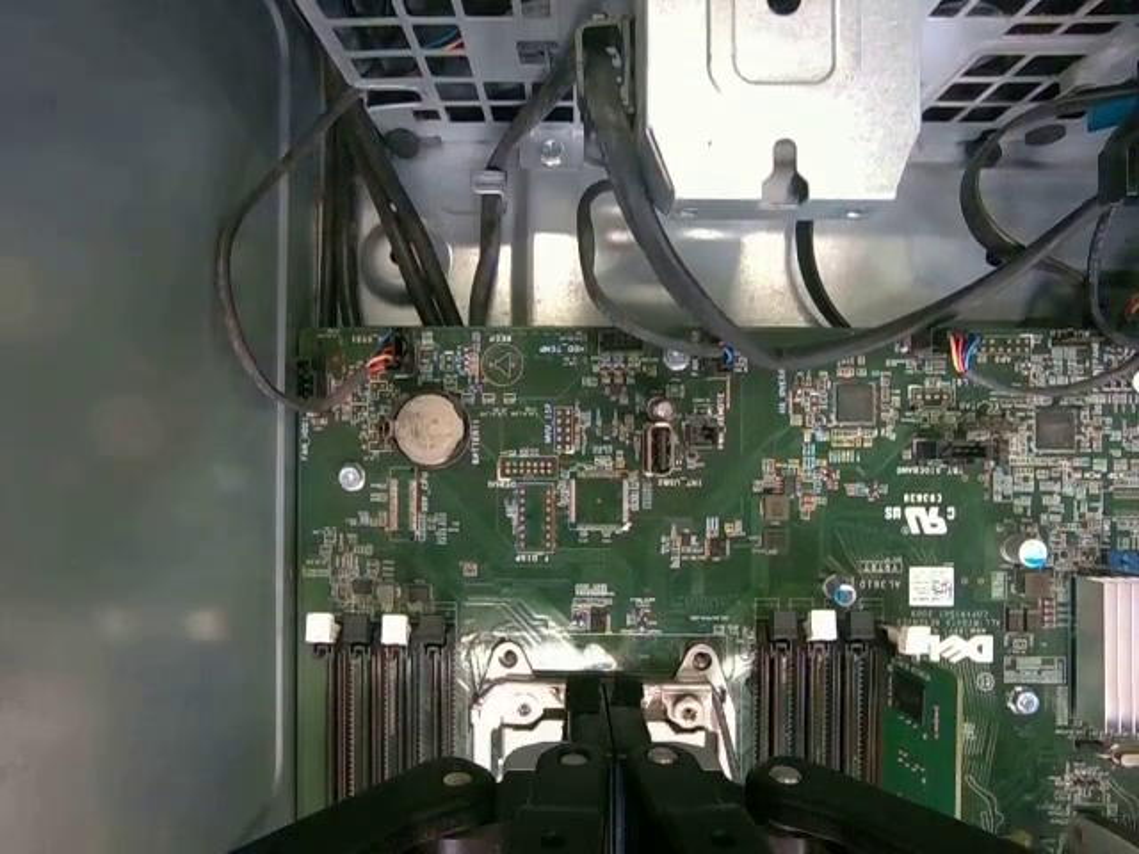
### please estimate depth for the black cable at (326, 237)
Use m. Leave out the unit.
0.221

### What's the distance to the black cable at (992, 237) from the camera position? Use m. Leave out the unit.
0.190

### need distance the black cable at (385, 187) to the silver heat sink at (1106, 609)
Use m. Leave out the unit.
0.237

